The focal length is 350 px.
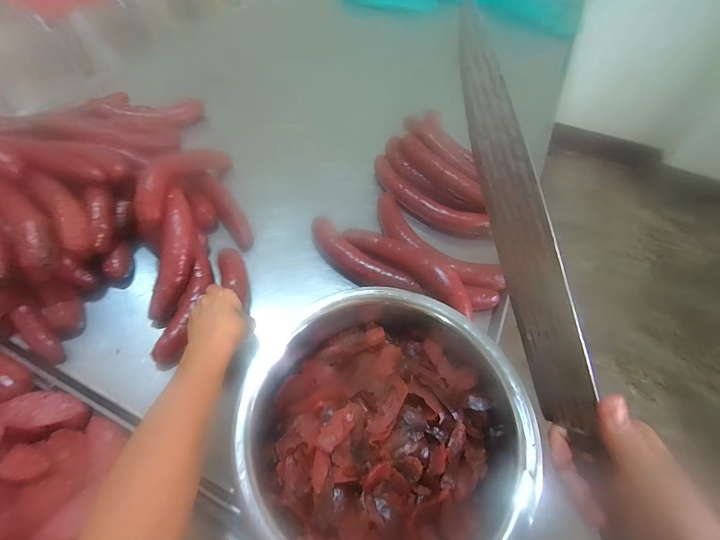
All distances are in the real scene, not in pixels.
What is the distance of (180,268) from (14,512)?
0.295 meters

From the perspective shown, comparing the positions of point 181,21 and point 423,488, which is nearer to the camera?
point 423,488

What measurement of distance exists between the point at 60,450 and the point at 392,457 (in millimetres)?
356

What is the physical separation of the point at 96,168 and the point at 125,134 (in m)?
0.143

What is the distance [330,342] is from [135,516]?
25.1cm

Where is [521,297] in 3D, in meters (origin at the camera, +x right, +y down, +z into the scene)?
(0.114, 0.019, 0.245)

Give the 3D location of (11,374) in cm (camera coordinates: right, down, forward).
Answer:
(-43.4, 13.0, 43.6)

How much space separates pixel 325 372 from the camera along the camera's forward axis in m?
0.415

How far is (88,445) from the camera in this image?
15.50 inches

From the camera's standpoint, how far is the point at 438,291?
1.659ft

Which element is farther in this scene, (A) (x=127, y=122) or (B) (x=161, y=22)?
(B) (x=161, y=22)

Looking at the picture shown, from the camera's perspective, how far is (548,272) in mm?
219

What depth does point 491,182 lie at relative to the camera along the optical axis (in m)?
0.227

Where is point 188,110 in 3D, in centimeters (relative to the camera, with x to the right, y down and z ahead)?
(-39.6, -36.8, 80.9)

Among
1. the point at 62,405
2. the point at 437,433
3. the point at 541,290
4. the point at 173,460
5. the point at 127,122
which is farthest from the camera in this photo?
the point at 127,122

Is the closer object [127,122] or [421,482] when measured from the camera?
[421,482]

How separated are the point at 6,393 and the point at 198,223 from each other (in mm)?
315

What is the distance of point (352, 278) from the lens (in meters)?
0.564

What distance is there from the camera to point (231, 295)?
0.442m

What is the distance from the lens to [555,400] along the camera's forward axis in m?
0.260

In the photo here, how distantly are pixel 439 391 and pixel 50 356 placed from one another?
0.496m

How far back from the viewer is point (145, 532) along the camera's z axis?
234mm

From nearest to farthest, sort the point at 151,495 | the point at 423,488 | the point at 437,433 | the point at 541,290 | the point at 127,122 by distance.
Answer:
the point at 541,290 < the point at 151,495 < the point at 423,488 < the point at 437,433 < the point at 127,122
